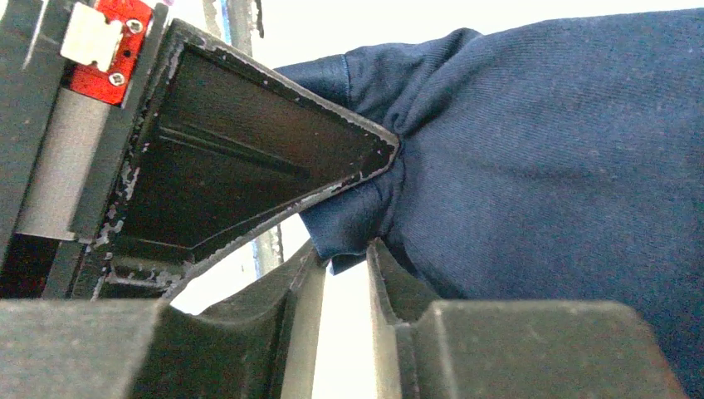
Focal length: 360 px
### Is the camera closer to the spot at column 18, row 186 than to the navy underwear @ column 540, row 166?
yes

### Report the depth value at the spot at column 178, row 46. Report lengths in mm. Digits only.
77

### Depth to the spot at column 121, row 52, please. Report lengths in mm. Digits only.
67

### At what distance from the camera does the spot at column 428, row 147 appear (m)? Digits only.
0.116

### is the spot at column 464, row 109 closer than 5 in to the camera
yes

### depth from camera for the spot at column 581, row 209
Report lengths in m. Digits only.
0.080

